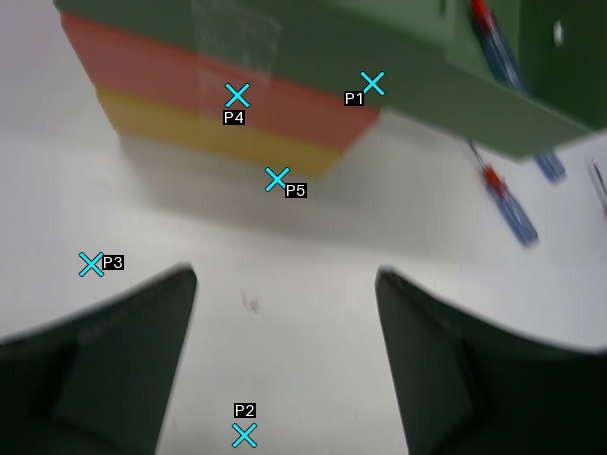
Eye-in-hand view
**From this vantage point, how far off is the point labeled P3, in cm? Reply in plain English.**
I'd say 31.0 centimetres.

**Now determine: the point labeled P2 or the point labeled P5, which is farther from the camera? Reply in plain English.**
The point labeled P5 is further away.

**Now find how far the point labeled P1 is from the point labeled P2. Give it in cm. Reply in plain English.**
Somewhere around 29.3 centimetres.

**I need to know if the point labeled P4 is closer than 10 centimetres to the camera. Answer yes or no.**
No.

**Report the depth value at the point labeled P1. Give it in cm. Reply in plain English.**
21.2 centimetres.

